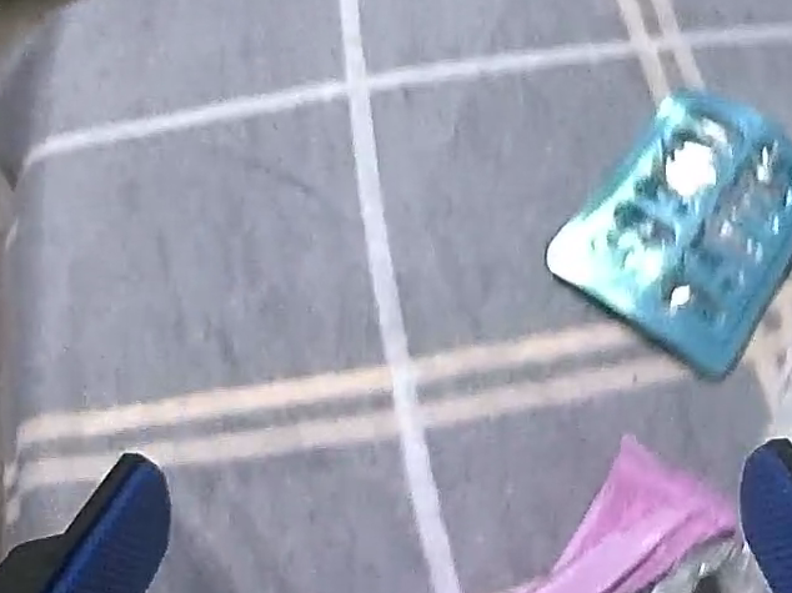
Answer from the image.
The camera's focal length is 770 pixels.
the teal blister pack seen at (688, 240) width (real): 2.7 in
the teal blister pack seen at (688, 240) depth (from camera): 9.7 in
